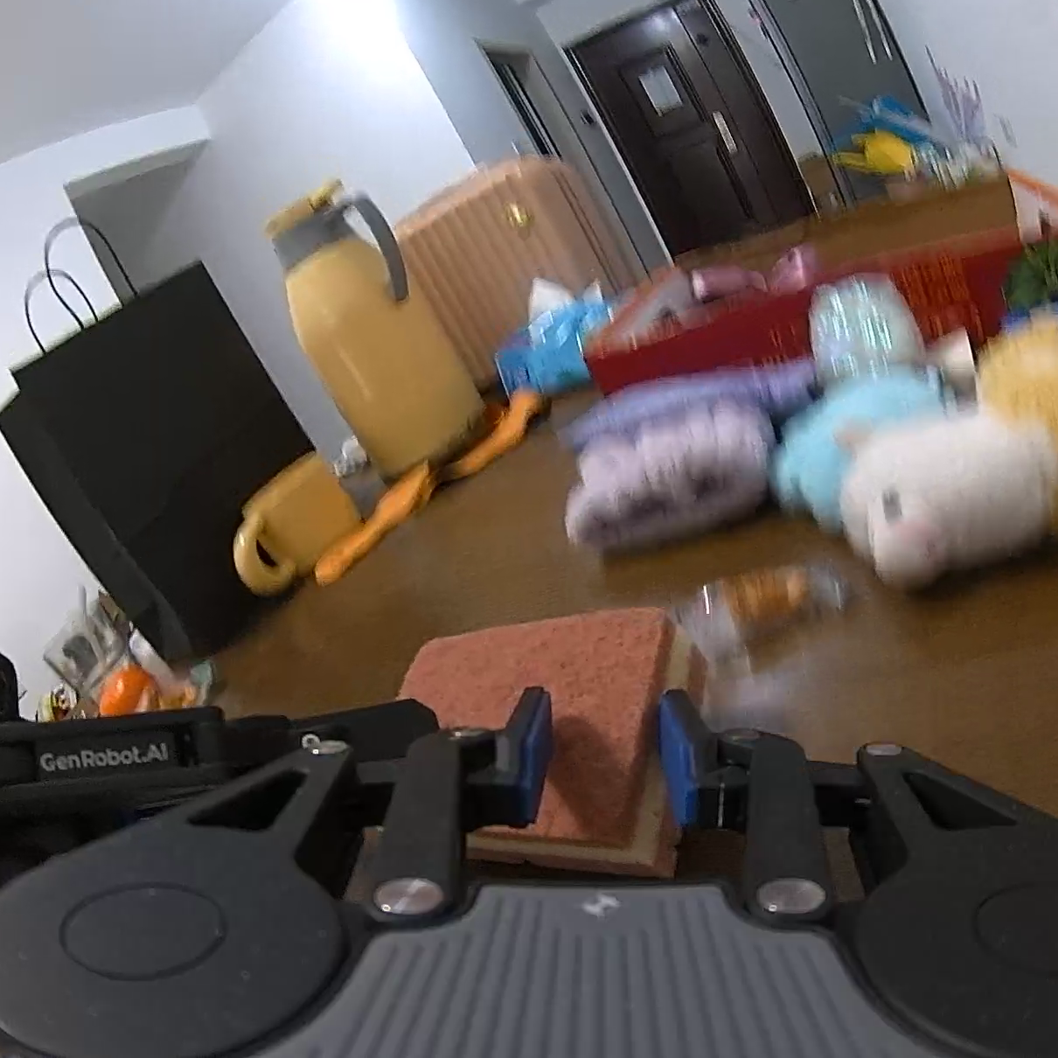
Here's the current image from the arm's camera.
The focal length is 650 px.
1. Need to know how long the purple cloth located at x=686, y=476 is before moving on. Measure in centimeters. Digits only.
10.3
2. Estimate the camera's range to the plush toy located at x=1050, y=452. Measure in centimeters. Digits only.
16.6
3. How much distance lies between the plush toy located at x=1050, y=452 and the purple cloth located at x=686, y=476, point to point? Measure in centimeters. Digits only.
15.7
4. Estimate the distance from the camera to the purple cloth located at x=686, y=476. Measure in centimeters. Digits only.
28.5
